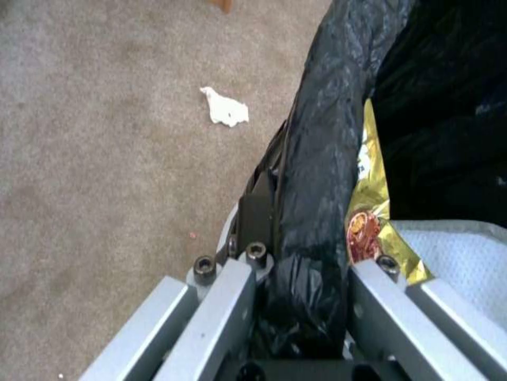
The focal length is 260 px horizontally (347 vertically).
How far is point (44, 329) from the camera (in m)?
0.38
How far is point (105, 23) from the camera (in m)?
0.62
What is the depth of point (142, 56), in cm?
61.8
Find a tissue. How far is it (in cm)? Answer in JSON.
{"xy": [225, 108], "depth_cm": 62.9}
